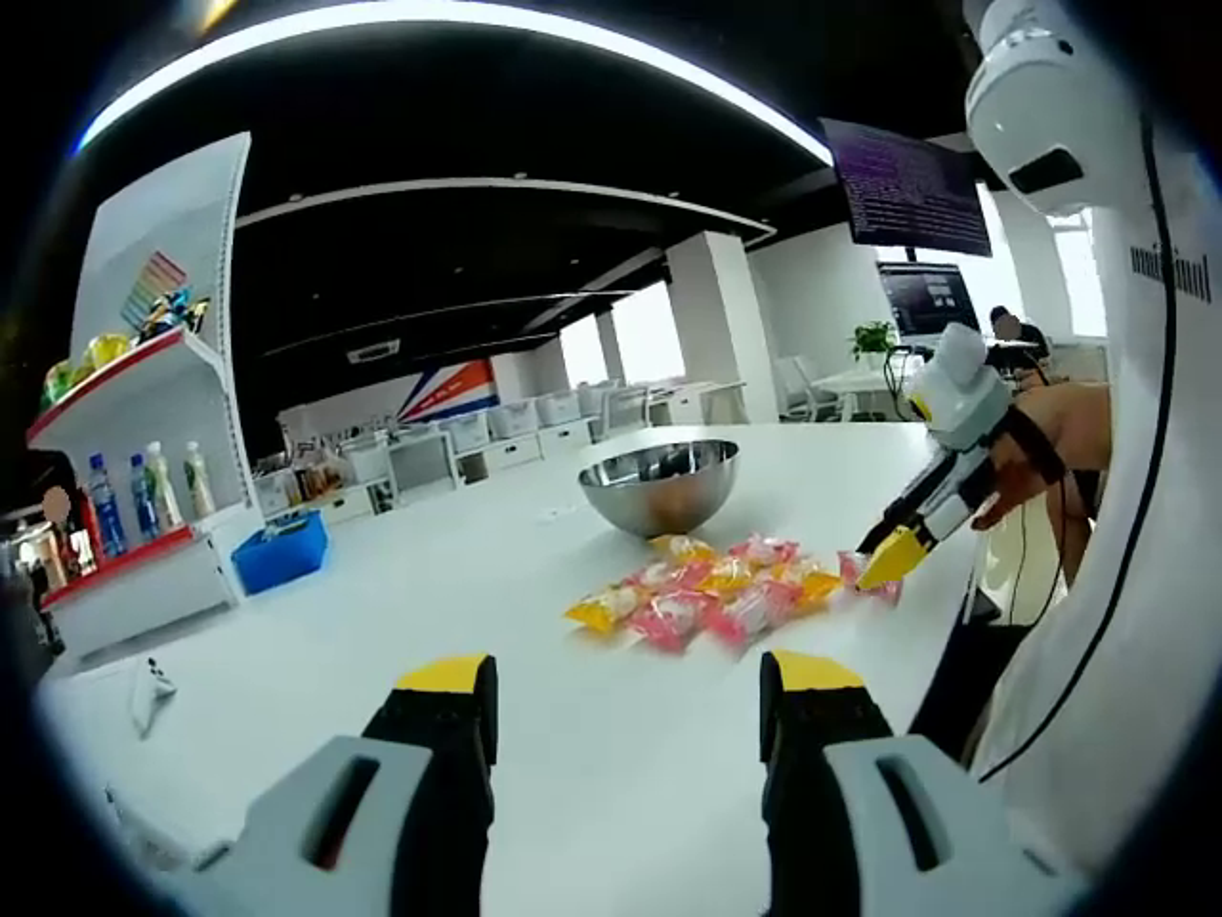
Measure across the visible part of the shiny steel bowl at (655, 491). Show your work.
True span ≈ 15.9 cm
Edge pixels: (590, 501), (733, 479)
Span in the image = sqrt((733 - 590)^2 + (501 - 479)^2) = 145 px
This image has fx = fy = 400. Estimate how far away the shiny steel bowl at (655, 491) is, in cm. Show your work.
Distance = focal length * true span / span in the image = 400 * 15.9 / 145 = 43.9 cm
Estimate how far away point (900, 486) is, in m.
0.446
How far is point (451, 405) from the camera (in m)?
6.037
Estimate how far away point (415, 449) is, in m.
2.194
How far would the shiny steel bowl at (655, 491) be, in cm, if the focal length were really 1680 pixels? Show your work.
Distance = focal length * true span / span in the image = 1680 * 15.9 / 145 = 184.2 cm
